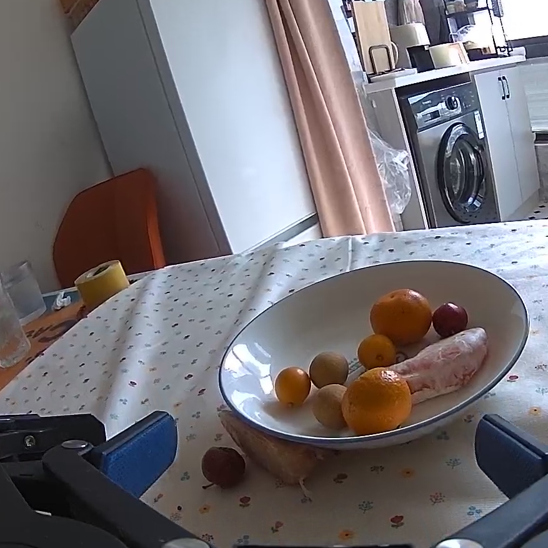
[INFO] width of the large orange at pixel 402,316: 4.4 centimetres.
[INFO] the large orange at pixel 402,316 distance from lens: 32.3 centimetres.
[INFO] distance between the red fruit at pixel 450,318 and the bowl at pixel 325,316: 10.7 centimetres.
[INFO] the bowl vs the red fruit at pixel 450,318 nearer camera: The red fruit.
